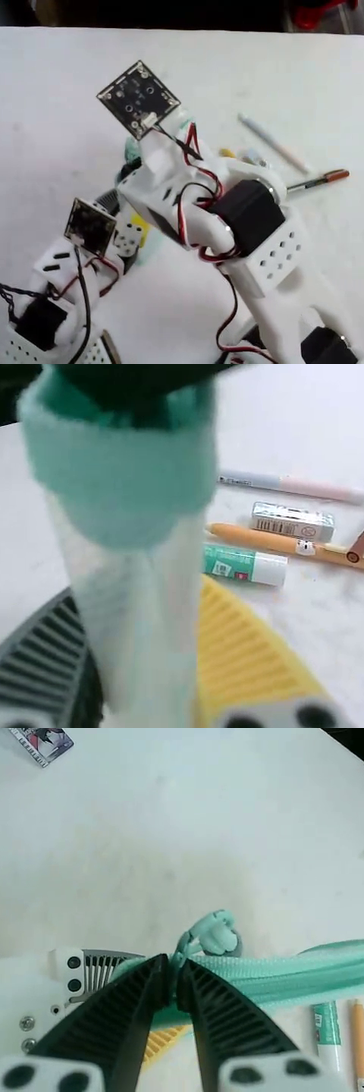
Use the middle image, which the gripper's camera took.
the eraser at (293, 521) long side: 2.4 in.
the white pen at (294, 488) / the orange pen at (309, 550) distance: 2.7 in.
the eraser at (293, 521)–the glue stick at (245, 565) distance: 2.3 in.
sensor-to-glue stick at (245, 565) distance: 11.6 in.
